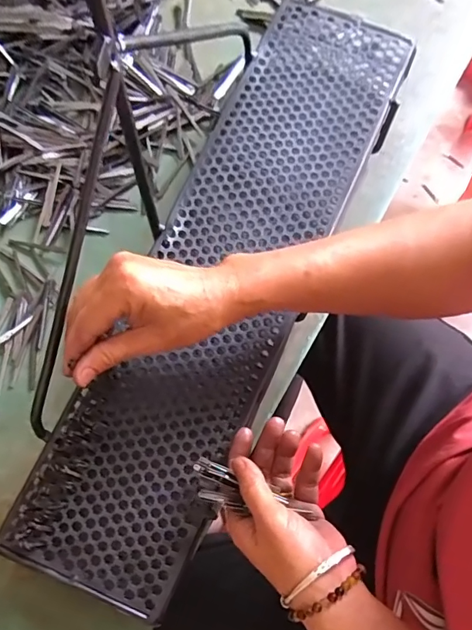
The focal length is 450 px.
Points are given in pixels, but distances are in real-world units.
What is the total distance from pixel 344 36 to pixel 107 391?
1.447 ft

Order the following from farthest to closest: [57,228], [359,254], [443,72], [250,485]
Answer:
[443,72] → [57,228] → [359,254] → [250,485]

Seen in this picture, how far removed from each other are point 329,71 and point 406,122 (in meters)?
0.12

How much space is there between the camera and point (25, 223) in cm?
52.5

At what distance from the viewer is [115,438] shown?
1.175 ft

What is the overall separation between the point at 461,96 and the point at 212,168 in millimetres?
1280

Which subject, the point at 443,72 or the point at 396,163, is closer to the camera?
the point at 396,163

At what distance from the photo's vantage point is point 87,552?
0.31 metres

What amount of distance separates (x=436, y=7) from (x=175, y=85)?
34.6cm

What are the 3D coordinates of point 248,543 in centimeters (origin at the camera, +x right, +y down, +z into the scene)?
(0.9, 16.3, 28.9)

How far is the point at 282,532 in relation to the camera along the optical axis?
273mm

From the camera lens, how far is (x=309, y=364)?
1.934ft

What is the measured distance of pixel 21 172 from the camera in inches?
21.31

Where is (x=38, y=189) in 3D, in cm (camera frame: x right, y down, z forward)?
(-21.5, -12.1, 53.7)

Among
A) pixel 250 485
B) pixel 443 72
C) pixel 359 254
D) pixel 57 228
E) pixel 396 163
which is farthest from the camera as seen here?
pixel 443 72

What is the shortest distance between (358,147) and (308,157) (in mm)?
48

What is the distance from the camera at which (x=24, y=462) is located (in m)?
0.40

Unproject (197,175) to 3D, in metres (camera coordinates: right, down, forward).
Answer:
(-0.038, -0.117, 0.472)

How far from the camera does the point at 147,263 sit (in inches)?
12.22

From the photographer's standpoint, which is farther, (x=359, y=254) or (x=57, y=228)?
(x=57, y=228)

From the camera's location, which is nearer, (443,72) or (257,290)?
(257,290)

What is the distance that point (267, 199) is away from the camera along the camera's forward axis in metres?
0.47

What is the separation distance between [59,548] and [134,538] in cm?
5.9
